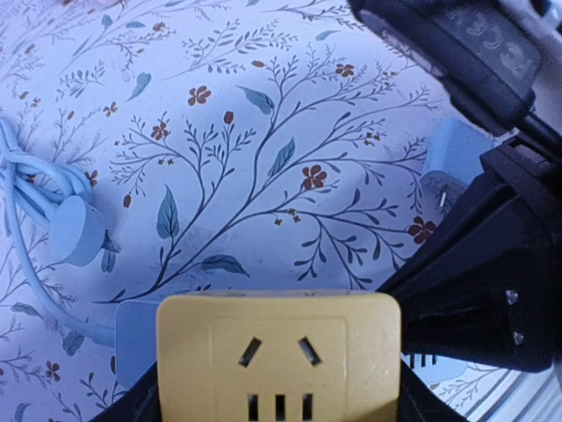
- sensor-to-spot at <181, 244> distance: 6 inches
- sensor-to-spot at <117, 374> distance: 4 inches
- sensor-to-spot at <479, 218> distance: 3 inches
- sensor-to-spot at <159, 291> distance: 6 inches
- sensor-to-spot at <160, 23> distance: 8 inches
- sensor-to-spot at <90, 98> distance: 7 inches
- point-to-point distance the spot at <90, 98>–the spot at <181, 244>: 6 inches
